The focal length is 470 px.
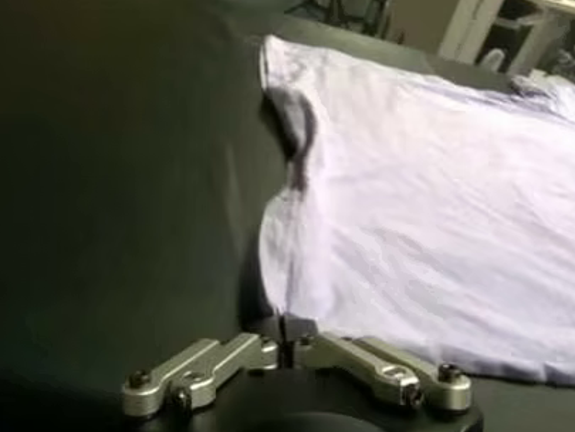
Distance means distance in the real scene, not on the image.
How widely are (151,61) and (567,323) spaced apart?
15.33 inches

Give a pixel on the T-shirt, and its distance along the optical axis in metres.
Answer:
(489, 238), 0.340 metres

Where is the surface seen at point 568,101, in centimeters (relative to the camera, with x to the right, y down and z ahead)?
(36.4, -14.8, 62.1)

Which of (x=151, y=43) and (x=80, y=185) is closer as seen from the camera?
(x=80, y=185)

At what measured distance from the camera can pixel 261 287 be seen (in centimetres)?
25.6

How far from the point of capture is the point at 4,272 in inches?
8.46

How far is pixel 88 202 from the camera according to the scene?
266 mm

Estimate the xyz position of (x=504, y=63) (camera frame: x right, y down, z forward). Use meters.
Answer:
(1.078, -0.759, 2.366)

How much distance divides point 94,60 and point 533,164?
1.368 ft

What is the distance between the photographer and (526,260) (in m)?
0.331

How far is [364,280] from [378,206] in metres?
0.070

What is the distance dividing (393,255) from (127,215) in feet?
0.546

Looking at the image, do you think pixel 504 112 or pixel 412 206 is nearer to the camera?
pixel 412 206

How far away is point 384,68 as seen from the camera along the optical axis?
0.542 metres

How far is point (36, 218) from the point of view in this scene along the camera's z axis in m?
0.245

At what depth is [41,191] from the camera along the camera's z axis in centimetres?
26.2

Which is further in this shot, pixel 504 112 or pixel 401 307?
pixel 504 112

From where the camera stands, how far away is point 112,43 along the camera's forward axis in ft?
1.428
